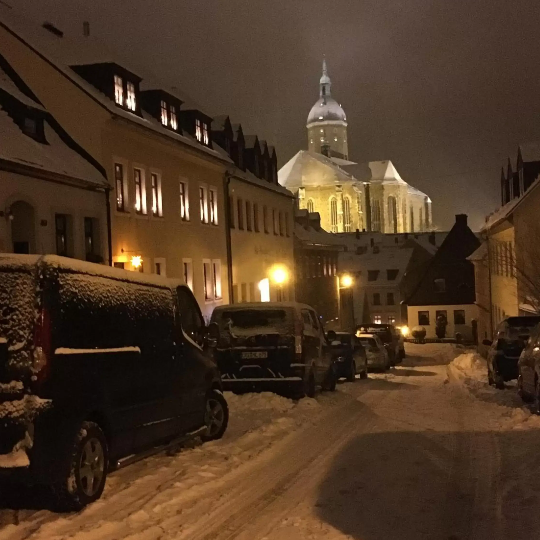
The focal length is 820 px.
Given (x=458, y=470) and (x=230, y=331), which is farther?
(x=230, y=331)

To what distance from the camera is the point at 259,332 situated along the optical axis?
1422cm

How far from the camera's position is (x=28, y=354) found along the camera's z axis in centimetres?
629

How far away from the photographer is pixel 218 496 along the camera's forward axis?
7213 mm

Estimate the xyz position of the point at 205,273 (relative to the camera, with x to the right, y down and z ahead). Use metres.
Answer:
(-2.51, 0.13, 31.83)

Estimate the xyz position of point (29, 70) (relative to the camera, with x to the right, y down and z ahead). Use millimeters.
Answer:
(-6903, -5731, 23478)

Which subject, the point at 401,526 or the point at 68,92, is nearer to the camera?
the point at 401,526

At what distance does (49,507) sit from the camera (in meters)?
6.58

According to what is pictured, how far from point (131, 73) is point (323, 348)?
1475 cm

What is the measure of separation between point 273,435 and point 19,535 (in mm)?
5024

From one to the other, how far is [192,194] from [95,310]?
23.8 meters

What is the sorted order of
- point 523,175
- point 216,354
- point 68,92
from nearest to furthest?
point 216,354, point 68,92, point 523,175

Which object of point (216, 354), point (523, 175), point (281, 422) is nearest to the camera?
point (281, 422)

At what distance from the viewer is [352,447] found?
32.2 feet

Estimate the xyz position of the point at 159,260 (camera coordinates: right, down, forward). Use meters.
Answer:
(-3.67, -0.33, 27.16)

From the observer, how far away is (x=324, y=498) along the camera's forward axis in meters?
7.14

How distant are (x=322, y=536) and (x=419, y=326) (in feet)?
215

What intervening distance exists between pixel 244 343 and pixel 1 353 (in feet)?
26.3

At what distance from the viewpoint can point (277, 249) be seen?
43300mm

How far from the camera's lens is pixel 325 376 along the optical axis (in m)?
16.5

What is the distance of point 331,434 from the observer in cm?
1088

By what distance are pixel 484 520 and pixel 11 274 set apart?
4.19 m

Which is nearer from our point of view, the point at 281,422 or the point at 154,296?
the point at 154,296
